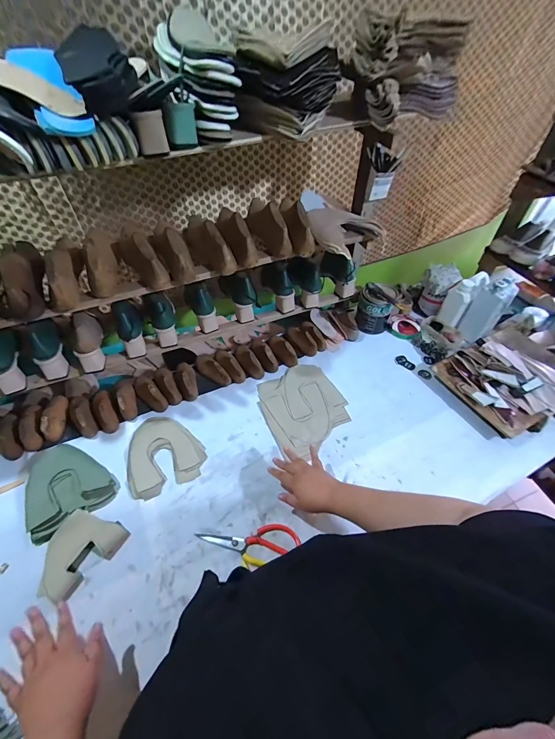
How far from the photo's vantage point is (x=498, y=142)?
1.291 meters

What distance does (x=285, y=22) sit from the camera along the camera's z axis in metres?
0.774

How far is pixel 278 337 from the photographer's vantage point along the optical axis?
1.001m

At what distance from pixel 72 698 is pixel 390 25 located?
110.2cm

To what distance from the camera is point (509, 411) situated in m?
0.816

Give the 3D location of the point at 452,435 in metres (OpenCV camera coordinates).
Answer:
(0.448, 0.169, 0.826)

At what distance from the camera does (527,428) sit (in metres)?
0.822

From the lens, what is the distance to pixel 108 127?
0.494 metres

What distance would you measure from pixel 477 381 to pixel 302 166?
840 mm

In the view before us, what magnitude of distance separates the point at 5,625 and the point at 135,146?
871mm

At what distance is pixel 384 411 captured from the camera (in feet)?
2.891

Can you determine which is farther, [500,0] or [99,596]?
[500,0]

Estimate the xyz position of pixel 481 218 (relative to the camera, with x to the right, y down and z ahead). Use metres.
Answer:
(1.012, -0.748, 1.599)

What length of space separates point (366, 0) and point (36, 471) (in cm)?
140.0

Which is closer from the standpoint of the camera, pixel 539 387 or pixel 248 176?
pixel 539 387

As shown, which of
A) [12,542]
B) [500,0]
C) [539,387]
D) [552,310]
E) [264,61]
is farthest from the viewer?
[552,310]

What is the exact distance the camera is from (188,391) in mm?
873

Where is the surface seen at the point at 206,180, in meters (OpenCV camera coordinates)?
(-0.208, -0.554, 0.942)

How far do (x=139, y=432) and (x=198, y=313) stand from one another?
0.347m

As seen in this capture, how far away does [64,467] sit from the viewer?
74.1 cm

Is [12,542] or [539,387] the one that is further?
[539,387]

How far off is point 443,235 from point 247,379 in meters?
1.225

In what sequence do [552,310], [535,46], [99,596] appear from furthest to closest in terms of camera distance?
[552,310]
[535,46]
[99,596]
